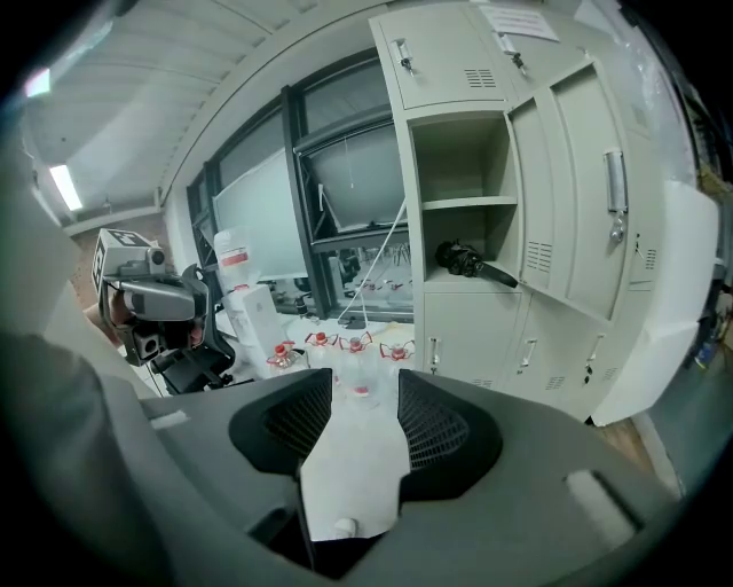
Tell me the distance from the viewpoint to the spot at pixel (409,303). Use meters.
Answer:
1.622 m.
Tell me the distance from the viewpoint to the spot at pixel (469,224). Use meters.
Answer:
0.682 m.
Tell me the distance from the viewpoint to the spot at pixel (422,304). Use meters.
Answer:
0.471 m.
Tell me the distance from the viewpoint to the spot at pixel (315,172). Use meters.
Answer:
1.313 m.
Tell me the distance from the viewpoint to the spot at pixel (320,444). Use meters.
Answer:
0.825 m.
